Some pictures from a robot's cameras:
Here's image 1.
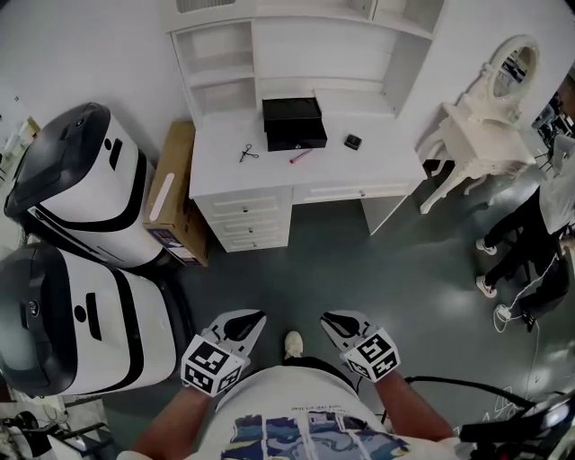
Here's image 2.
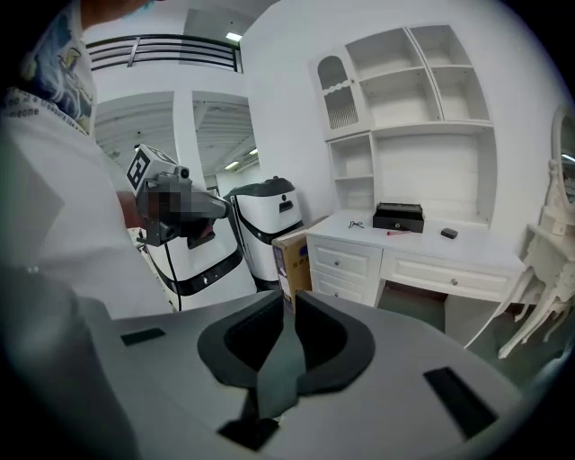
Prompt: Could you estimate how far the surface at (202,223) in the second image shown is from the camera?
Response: Roughly 8.4 inches

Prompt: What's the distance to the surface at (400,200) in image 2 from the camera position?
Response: Roughly 30.9 inches

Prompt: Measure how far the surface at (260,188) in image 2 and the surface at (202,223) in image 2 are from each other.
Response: Roughly 33.3 inches

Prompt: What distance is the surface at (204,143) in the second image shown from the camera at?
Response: Roughly 118.6 inches

